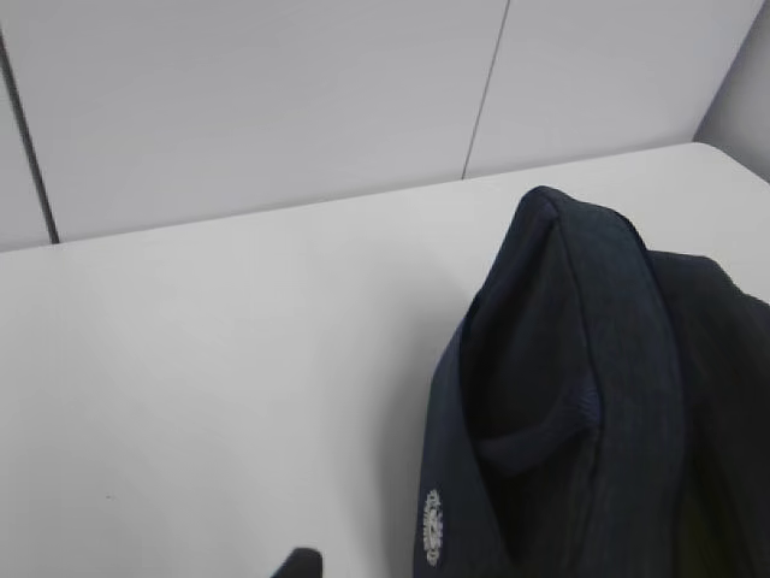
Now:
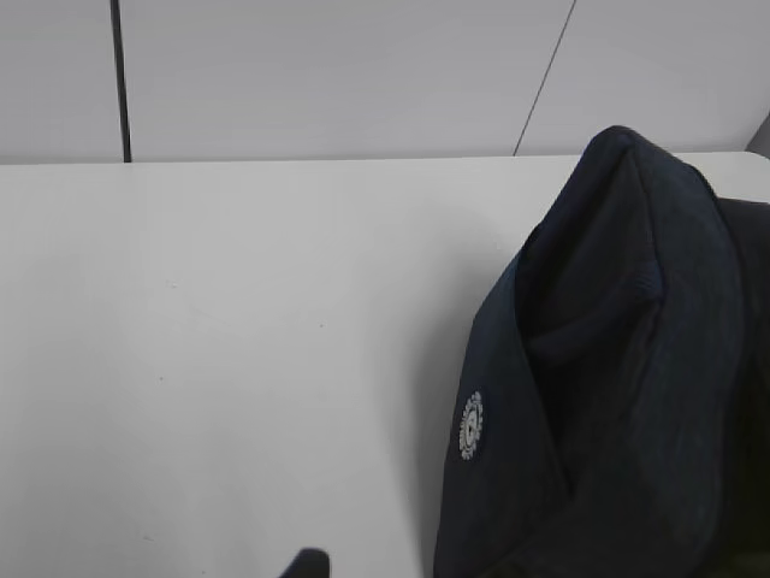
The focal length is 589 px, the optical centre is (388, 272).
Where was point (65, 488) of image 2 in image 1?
out of view
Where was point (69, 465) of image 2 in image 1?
out of view
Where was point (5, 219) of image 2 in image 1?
out of view
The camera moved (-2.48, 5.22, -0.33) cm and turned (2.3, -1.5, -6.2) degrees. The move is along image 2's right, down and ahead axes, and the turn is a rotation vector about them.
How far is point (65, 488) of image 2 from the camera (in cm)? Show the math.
In image 1: out of view, so can't triangulate
Depth by eye ≈ 28.5 cm
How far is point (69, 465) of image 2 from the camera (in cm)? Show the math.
In image 1: out of view, so can't triangulate
Depth by eye ≈ 29.3 cm
